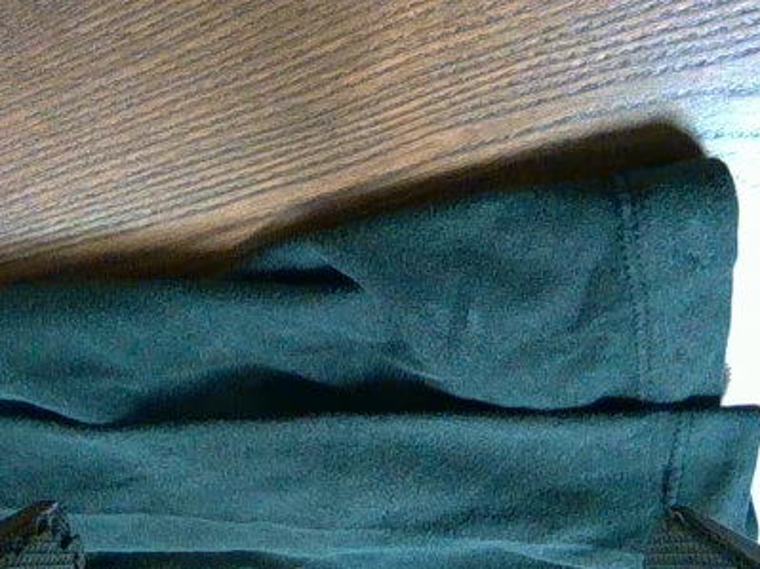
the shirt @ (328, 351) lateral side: Left.
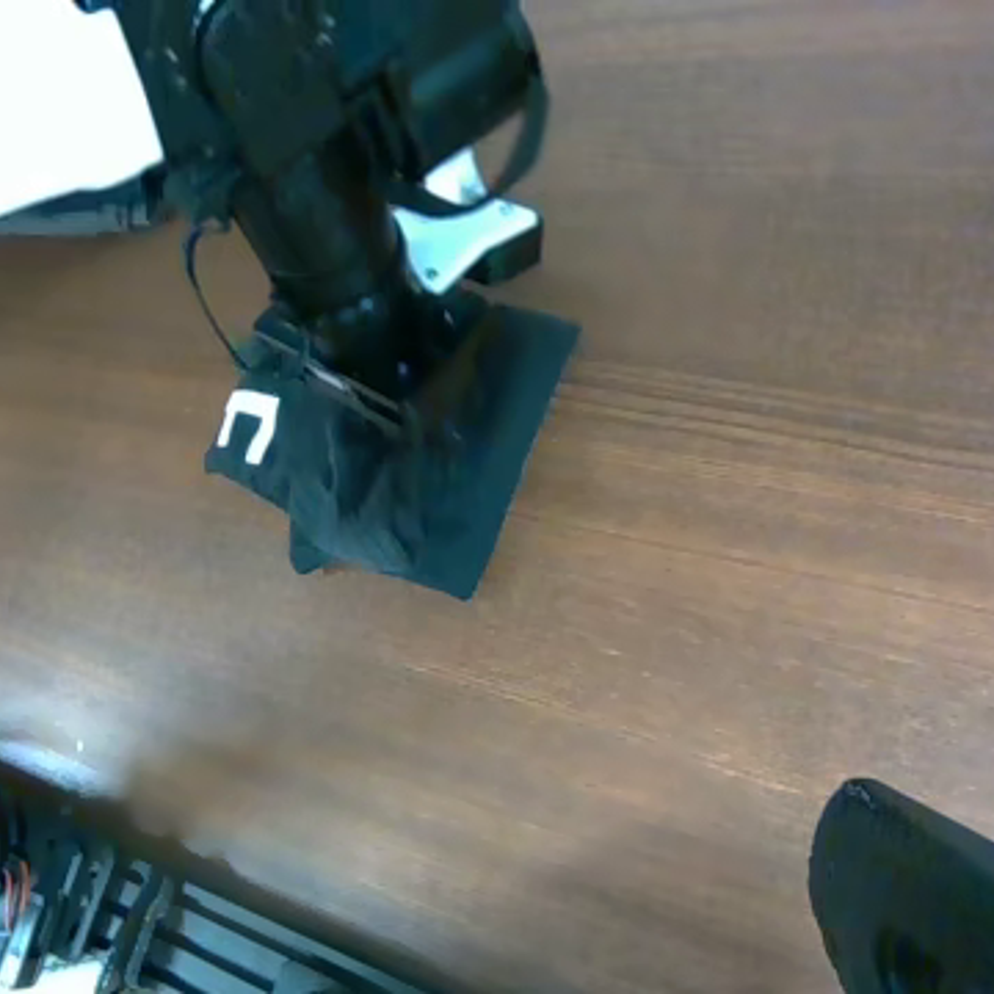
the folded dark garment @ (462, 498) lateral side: Right.
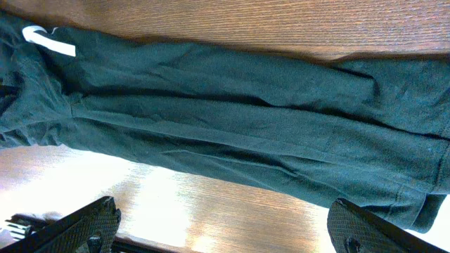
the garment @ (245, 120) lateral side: Right.
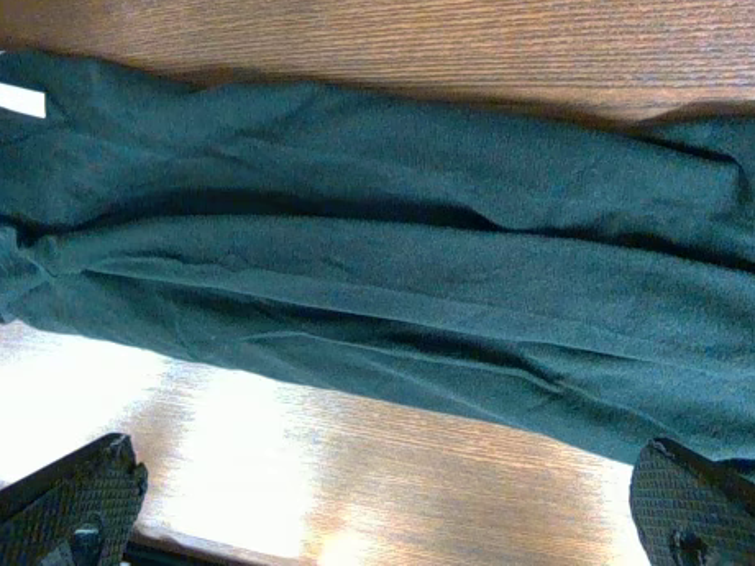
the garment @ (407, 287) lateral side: Right.
